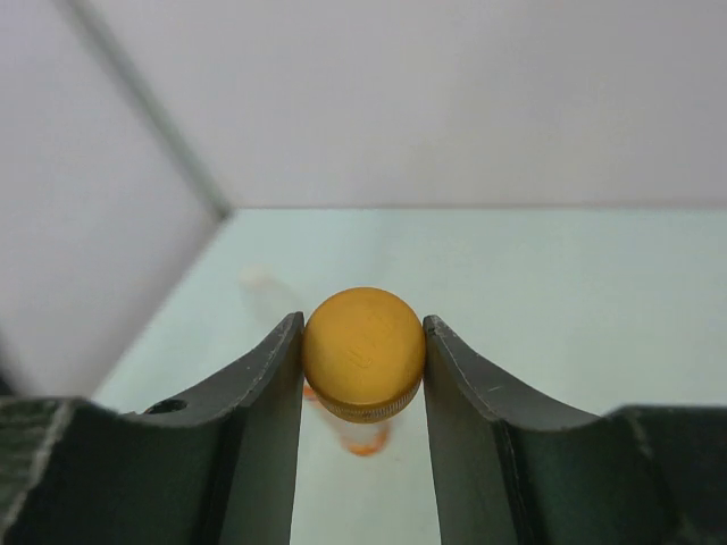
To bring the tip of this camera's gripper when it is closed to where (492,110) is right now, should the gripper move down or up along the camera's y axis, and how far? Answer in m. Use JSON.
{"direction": "up", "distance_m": 0.256}

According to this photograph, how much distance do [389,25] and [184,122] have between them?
462 millimetres

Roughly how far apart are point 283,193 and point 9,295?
19.66 inches

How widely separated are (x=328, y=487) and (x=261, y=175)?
0.615m

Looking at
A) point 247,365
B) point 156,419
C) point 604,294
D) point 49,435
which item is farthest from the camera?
point 604,294

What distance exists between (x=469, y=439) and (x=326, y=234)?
0.752m

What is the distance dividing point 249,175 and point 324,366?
33.45 inches

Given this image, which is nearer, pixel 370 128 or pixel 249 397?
pixel 249 397

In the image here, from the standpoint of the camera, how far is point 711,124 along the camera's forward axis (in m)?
0.567

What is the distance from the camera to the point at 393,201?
84.5 cm

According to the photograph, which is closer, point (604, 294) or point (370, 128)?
point (604, 294)

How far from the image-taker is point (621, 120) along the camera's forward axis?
59.7 centimetres

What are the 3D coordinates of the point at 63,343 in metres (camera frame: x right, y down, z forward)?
(-0.548, 0.122, 0.788)

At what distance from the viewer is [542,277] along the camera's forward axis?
61.2 cm

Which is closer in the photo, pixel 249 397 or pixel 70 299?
pixel 249 397

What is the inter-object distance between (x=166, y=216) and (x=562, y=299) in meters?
0.820

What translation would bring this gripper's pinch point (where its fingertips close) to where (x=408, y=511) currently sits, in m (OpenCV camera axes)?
(0.044, 0.236, 0.322)

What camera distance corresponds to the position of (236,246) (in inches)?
34.81

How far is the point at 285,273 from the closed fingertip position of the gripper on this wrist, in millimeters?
652

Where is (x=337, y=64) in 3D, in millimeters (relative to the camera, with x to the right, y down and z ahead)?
(-46, -315, 659)

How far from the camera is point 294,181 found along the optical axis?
34.83 inches

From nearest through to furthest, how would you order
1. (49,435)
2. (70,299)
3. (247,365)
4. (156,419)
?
1. (49,435)
2. (156,419)
3. (247,365)
4. (70,299)

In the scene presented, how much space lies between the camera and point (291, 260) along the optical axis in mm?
803

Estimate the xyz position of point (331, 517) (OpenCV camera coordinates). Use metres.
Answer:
(-0.042, 0.270, 0.493)

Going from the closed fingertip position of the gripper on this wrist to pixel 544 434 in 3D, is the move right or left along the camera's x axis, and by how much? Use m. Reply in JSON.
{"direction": "right", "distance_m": 0.020}

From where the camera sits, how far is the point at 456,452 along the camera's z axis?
93 millimetres

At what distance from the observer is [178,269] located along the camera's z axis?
100.6 centimetres
